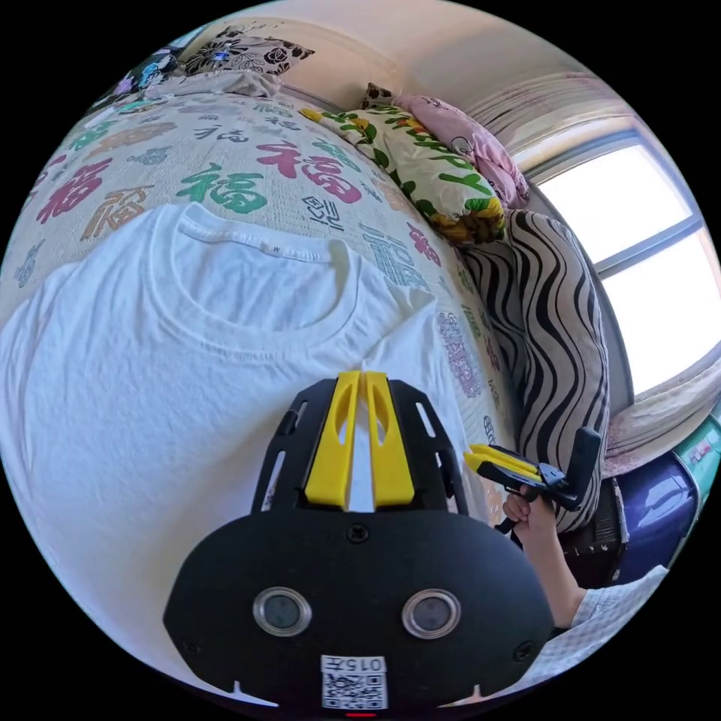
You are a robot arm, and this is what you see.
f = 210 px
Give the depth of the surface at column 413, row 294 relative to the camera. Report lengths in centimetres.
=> about 33.7 centimetres
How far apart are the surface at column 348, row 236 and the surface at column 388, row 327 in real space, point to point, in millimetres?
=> about 153 millimetres
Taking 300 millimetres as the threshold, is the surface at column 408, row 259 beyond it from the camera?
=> yes
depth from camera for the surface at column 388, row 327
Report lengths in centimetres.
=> about 26.0 centimetres
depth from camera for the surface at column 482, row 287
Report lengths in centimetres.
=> about 74.7 centimetres
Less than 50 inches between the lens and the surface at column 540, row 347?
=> yes
